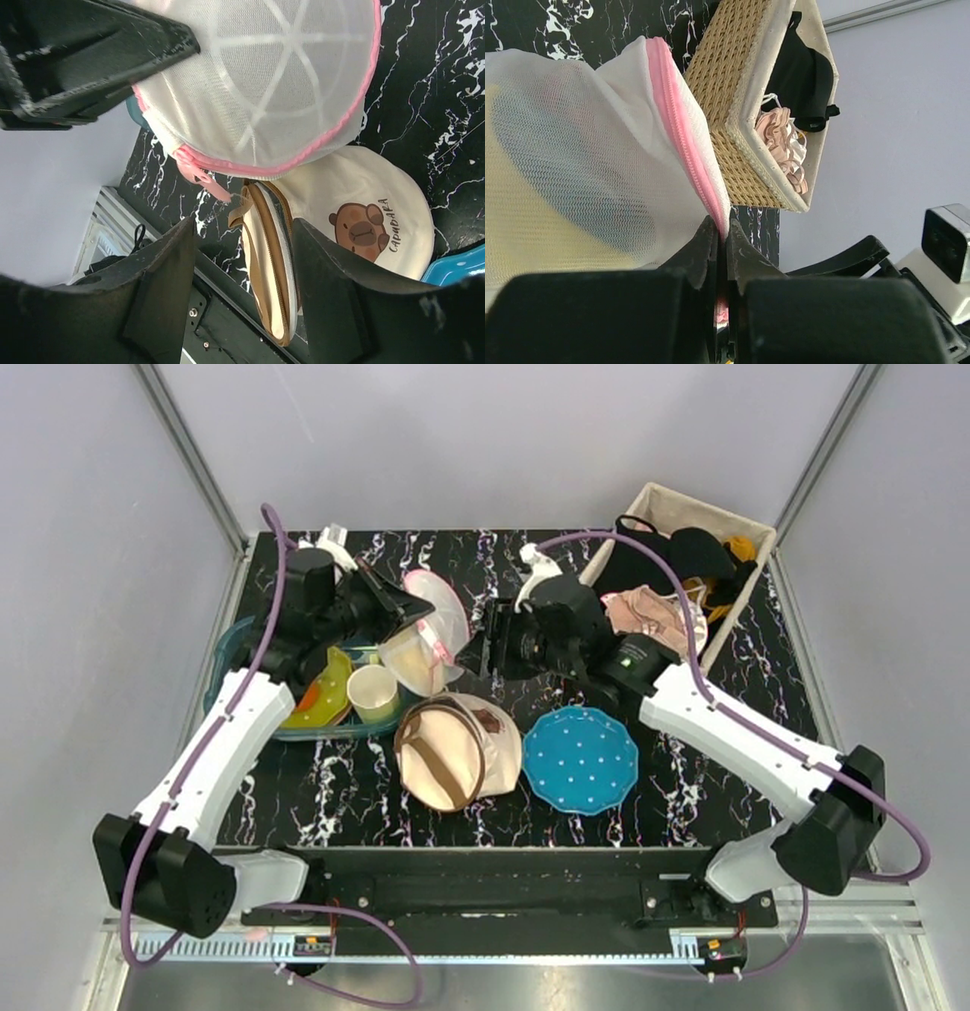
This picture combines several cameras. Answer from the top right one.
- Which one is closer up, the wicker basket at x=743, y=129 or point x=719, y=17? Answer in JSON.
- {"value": "wicker basket at x=743, y=129"}
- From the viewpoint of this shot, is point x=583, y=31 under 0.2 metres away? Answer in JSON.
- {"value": false}
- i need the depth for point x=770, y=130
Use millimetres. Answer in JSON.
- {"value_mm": 501}
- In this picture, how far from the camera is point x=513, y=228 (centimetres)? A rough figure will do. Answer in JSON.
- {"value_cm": 14}
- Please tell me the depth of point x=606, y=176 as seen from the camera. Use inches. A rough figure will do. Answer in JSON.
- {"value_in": 6}
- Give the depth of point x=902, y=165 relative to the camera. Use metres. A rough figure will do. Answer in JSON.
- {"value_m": 0.73}
